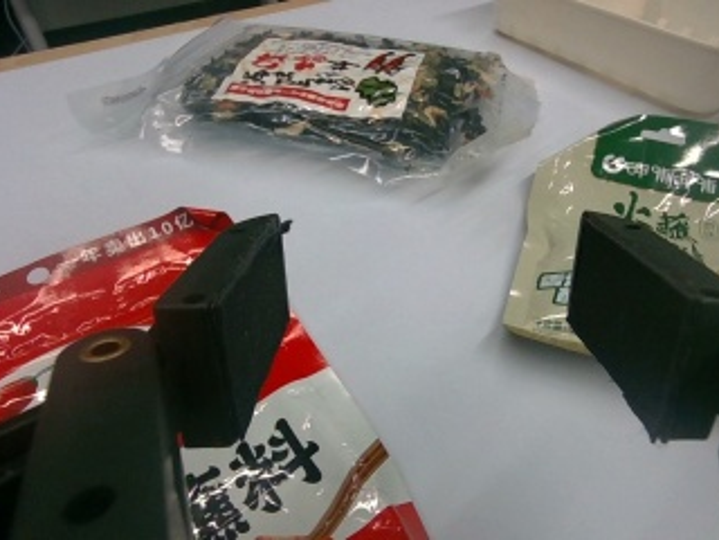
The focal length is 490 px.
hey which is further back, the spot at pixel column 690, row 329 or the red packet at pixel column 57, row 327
red packet at pixel column 57, row 327

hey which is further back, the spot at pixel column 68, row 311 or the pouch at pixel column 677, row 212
pouch at pixel column 677, row 212

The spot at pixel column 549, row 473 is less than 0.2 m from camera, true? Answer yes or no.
Yes

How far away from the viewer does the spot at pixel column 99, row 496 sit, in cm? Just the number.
5.3

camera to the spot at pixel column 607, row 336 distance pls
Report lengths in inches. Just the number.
3.6

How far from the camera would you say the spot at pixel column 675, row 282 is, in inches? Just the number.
2.9

